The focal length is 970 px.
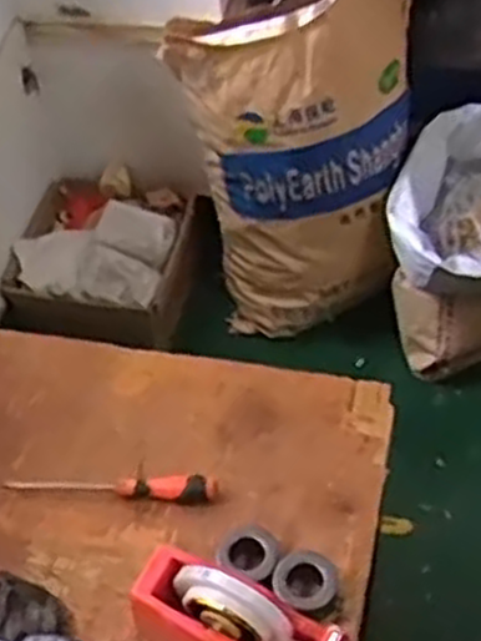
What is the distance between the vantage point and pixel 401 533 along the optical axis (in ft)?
5.308

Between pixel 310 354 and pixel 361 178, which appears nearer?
pixel 361 178

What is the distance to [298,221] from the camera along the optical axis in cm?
170.0

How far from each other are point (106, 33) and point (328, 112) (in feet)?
1.527

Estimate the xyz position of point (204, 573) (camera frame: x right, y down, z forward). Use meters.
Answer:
(-0.030, 0.214, 0.810)

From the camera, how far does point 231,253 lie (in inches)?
71.69

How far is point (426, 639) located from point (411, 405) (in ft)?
1.524

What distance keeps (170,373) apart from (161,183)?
0.933 meters

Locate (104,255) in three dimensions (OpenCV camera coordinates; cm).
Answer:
(-25.6, -12.1, 184.0)

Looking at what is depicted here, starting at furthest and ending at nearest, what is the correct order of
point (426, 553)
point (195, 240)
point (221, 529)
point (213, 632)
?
point (195, 240), point (426, 553), point (221, 529), point (213, 632)

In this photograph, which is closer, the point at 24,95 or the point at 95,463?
the point at 95,463

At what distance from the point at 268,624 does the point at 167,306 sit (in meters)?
0.995

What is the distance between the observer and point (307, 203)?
5.555ft

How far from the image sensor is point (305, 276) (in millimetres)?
1789

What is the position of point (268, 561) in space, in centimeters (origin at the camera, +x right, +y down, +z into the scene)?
(2.7, 23.4, 92.7)

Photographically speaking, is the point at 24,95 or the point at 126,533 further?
the point at 24,95

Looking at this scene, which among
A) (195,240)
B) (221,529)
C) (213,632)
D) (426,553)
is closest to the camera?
(213,632)

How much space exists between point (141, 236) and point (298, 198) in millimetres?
338

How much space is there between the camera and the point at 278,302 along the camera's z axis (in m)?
1.849

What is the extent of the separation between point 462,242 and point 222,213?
436 mm

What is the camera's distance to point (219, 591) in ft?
2.640

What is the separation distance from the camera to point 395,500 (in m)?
1.698

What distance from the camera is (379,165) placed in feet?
5.575
